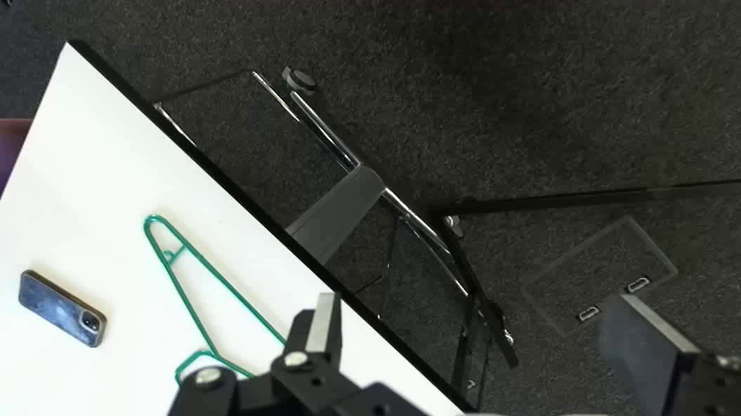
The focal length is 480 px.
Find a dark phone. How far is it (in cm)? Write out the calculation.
Position in the image: (63, 309)
Edges: (20, 283), (103, 335)
Size in the image = √((103 − 20)² + (335 − 283)²) = 98 px
Real size ≈ 15.5 cm
Distance = focal length × real size / size in the image = 480 × 15.5 / 98 = 75.9 cm
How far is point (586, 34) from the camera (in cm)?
107.2
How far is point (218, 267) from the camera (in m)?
0.65
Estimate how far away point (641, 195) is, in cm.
114.6
